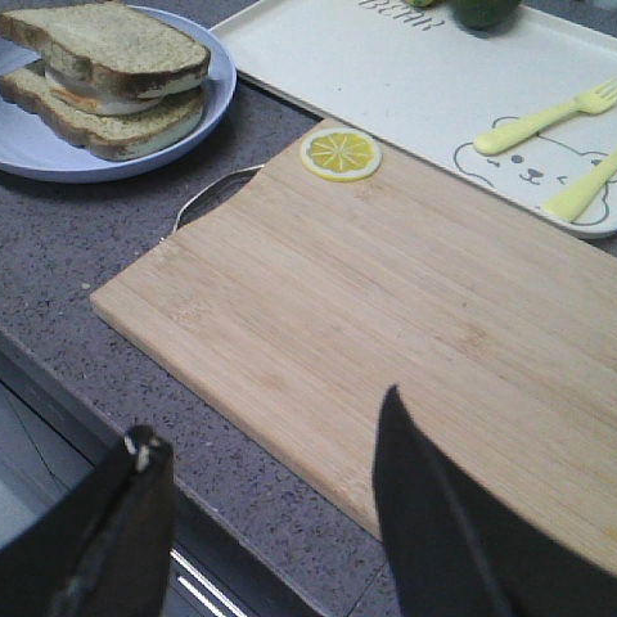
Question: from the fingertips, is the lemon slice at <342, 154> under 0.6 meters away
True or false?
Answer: True

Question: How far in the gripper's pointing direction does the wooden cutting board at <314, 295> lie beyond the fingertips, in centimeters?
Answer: 25.4 centimeters

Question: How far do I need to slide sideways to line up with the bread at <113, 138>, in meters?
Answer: 0.108 meters left

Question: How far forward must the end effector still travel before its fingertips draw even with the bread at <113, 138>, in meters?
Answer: 0.366 meters

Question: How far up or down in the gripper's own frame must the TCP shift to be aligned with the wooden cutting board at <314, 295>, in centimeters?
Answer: 6.2 centimeters down

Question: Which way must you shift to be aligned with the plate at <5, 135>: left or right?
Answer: Left

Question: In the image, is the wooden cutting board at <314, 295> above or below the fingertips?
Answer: Above

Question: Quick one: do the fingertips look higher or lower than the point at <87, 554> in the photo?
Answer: Higher

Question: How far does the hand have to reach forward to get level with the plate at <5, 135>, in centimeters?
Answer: 39.8 centimeters

